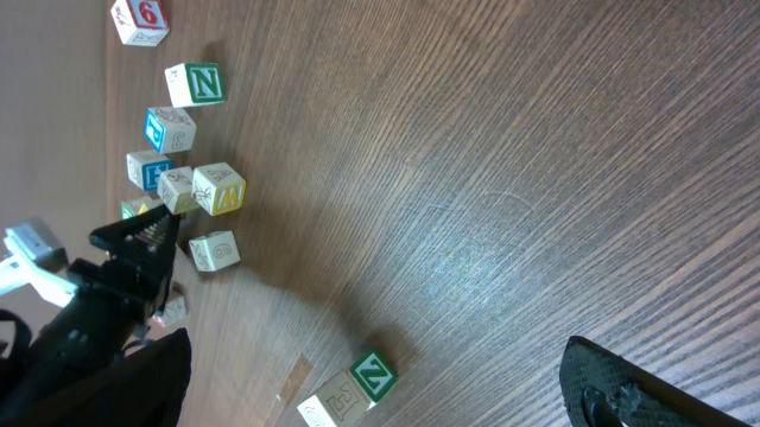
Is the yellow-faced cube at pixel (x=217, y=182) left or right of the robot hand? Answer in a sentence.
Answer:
To center on the yellow-faced cube at pixel (x=217, y=182), the arm must translate left.
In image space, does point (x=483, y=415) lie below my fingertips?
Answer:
Yes.
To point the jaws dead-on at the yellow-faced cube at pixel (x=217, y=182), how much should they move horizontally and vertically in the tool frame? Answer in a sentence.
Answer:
Aligning the claw with the yellow-faced cube at pixel (x=217, y=182) in the gripper's own frame takes 5.0 inches to the left and 1.3 inches down.
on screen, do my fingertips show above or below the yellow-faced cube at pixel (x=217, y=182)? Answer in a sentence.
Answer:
The fingertips appear below the yellow-faced cube at pixel (x=217, y=182) in the photo.
